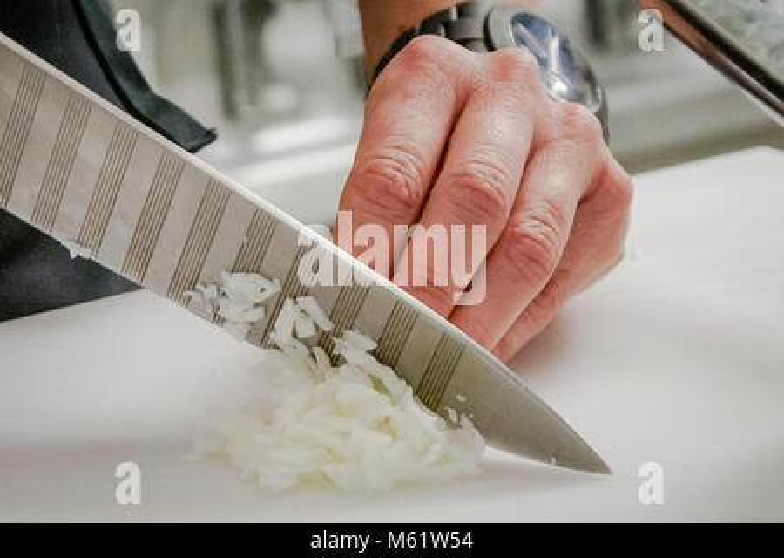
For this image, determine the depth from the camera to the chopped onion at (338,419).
0.427 metres
